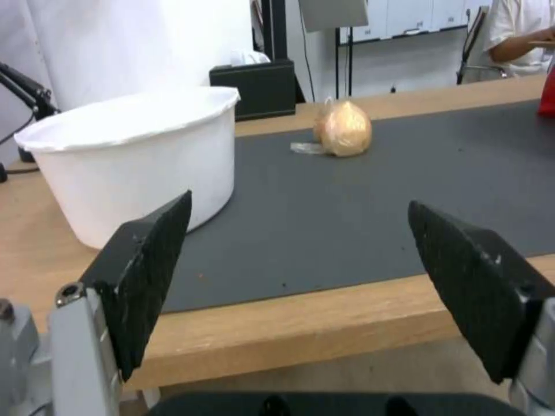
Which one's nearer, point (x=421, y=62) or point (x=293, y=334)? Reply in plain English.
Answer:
Of the two, point (x=421, y=62) and point (x=293, y=334), the one nearest the camera is point (x=293, y=334).
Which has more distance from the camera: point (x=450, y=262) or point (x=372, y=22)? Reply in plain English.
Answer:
Looking at point (x=372, y=22) and point (x=450, y=262), the one further back is point (x=372, y=22).
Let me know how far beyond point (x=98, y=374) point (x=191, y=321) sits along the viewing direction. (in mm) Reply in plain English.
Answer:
Compared with point (x=98, y=374), point (x=191, y=321) is farther from the lens by 149 millimetres.
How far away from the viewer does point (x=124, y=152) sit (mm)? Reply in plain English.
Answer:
Point (x=124, y=152) lies at roughly 232 millimetres from the camera.
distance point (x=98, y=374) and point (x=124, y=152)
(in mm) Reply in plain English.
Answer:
Point (x=98, y=374) and point (x=124, y=152) are 205 millimetres apart.
